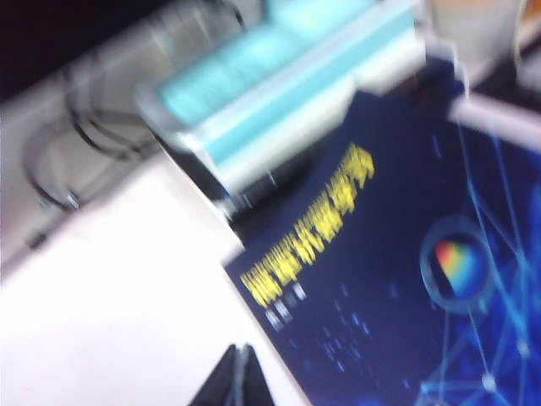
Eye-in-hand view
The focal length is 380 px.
Does the surface at (377,308) sit beyond the 6 in mark from the camera? (yes/no) -> yes
Give me the depth of the surface at (314,389). In inches, please. Round it. -> about 10 in
More than 29 in between the camera and the surface at (106,39)? (yes/no) -> no
